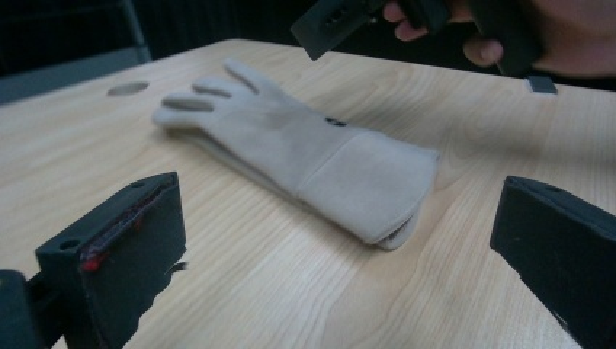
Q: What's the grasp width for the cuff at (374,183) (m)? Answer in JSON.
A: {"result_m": 0.06}
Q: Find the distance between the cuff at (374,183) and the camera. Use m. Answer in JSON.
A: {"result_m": 0.18}
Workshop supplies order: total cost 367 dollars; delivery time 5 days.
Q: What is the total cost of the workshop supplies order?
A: 367 dollars
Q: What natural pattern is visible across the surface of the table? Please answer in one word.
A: Grain
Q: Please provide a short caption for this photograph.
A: Pale glove lying on a table
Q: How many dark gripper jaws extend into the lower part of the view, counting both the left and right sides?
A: Two jaws
